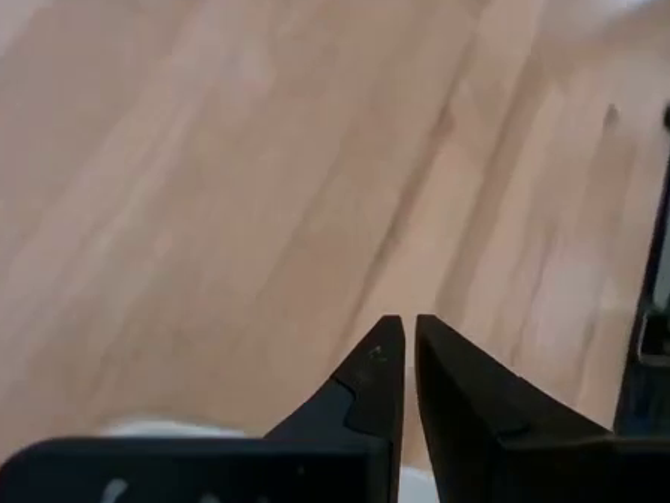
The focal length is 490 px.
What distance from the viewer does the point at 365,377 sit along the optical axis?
2.87 inches

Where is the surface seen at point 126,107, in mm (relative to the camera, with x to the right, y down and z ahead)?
(-93, -64, 222)

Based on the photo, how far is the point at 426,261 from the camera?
11.29 inches

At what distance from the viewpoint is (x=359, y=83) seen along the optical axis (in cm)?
28.2

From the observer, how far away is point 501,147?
12.95 inches

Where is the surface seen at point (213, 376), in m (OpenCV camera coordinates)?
(-0.055, 0.057, 0.223)

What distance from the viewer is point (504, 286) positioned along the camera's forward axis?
0.312 metres

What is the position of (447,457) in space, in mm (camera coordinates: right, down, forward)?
(19, 34, 79)

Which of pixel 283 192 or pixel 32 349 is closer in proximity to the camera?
pixel 32 349

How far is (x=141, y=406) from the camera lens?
209mm

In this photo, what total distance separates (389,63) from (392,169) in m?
0.067

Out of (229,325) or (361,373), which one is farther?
(229,325)

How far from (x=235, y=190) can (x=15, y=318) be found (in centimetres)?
10.4

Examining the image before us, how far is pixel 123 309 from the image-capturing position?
211mm

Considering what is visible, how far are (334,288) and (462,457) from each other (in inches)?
7.39

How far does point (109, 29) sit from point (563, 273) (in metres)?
0.313

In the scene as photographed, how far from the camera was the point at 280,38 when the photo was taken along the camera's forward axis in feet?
0.859

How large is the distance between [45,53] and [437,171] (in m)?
0.208

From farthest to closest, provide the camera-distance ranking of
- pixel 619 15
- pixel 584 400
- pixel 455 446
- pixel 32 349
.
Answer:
pixel 619 15
pixel 584 400
pixel 32 349
pixel 455 446

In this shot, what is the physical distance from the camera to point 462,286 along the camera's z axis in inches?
11.66

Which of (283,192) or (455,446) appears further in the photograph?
(283,192)

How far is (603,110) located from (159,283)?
1.222 feet

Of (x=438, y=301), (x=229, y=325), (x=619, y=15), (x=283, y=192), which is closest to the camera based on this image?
(x=229, y=325)
